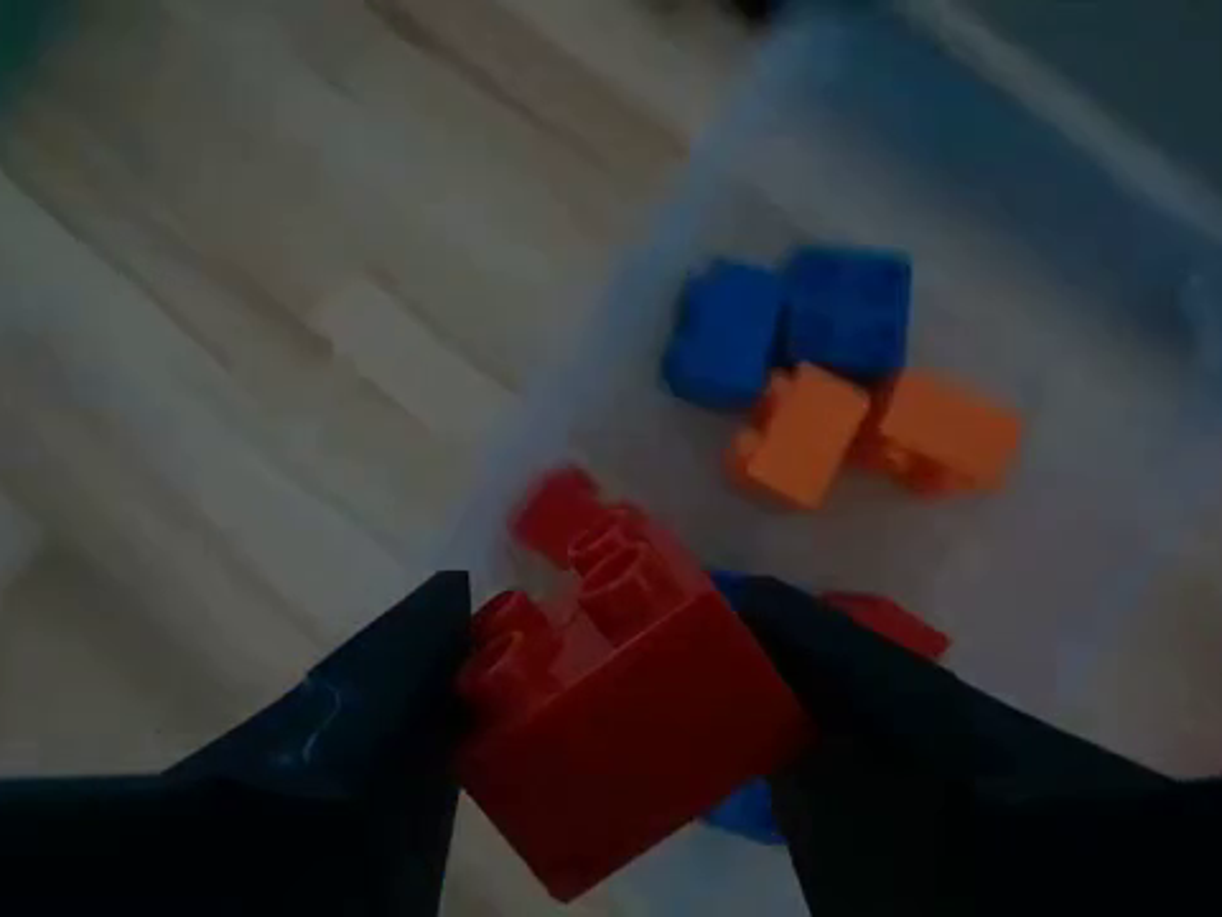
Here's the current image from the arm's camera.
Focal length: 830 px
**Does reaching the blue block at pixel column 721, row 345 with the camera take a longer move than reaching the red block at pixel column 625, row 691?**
yes

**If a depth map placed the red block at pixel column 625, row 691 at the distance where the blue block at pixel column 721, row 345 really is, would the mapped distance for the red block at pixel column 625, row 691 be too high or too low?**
too high

